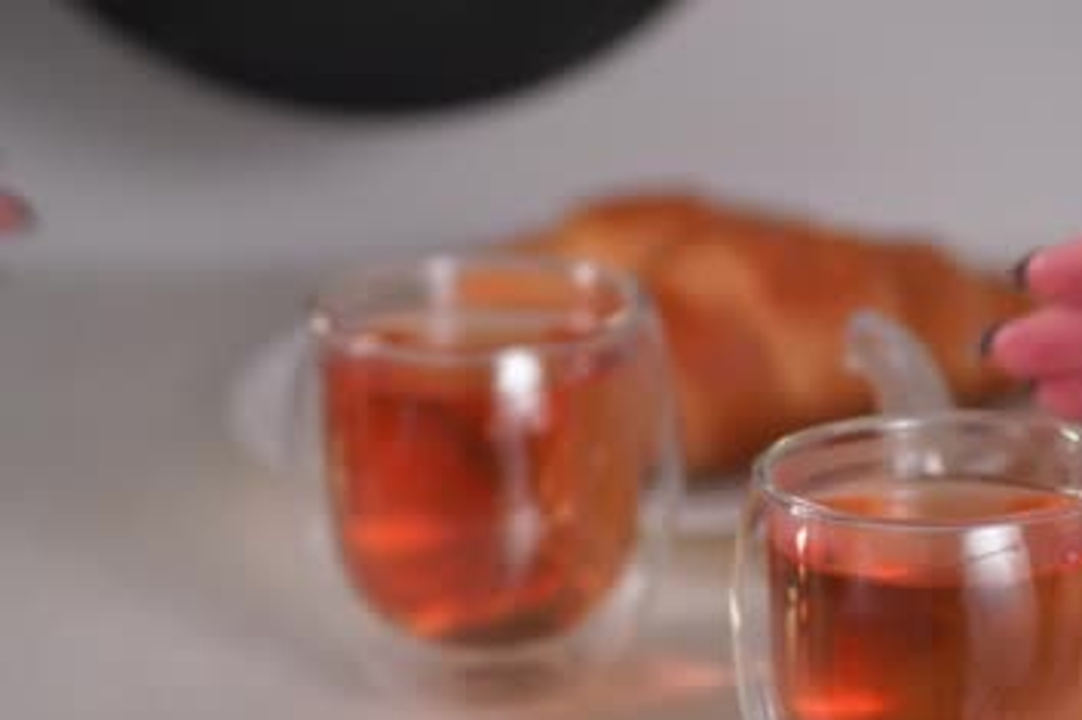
How wide is the croissant at (780, 310), so I know how far to open the claw in centimetres? Number only.
6.7
Which is nearest the camera out of the glass cup of tea at (948, 644) and the croissant at (780, 310)?
glass cup of tea
